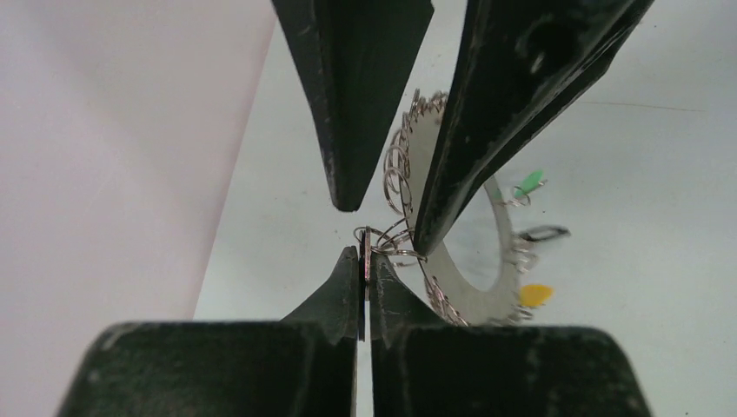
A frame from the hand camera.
what depth is the point at <126, 109> at
(Unit: mm) A rough figure will do. Answer: 526 millimeters
how about the point at <580, 99>, is it farther than 140 millimeters from the camera Answer: yes
Which one's nearer, the point at <628, 127> or the point at <235, 337>? Answer: the point at <235, 337>
